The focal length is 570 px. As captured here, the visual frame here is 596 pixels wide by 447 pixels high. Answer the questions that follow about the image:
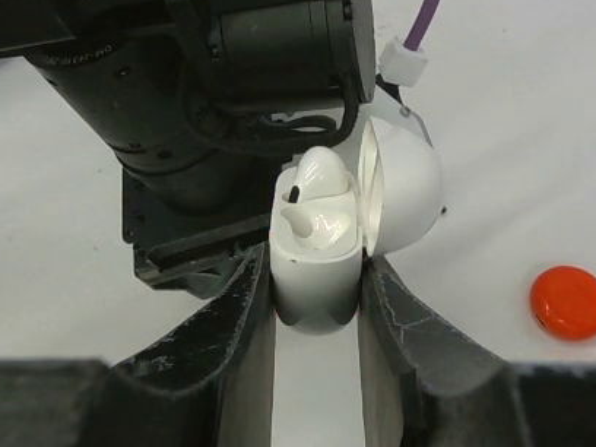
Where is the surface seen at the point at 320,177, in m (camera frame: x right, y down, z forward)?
(0.005, -0.011, 0.136)

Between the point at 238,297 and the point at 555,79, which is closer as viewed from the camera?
the point at 238,297

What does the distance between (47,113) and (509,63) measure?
1.302ft

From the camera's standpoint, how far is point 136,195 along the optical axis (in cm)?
29.3

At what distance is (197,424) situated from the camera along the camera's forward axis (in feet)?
0.176

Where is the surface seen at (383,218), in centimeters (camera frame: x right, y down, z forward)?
(1.7, -0.1, 11.4)

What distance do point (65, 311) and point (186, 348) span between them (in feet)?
1.069

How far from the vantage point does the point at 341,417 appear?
13.27 inches

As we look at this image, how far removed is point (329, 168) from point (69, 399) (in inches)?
4.20

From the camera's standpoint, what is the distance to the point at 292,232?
0.125m

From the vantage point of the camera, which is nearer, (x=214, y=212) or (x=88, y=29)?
(x=88, y=29)

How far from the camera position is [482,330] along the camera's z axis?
362 millimetres

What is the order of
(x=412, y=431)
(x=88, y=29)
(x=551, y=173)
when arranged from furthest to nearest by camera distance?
(x=551, y=173) > (x=88, y=29) > (x=412, y=431)

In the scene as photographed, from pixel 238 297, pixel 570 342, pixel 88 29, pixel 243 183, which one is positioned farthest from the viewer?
pixel 570 342

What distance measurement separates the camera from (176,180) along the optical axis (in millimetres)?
243

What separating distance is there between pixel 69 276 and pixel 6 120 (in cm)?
16.5

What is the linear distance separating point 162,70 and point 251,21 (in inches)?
1.65

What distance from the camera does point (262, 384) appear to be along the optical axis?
10.5cm

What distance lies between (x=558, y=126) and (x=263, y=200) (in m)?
0.301

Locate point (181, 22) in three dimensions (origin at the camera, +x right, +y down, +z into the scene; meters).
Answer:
(-0.035, -0.060, 0.170)

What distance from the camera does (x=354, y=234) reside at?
12.1 cm

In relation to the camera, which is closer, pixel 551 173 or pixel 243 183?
pixel 243 183

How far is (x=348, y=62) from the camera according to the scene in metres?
0.174
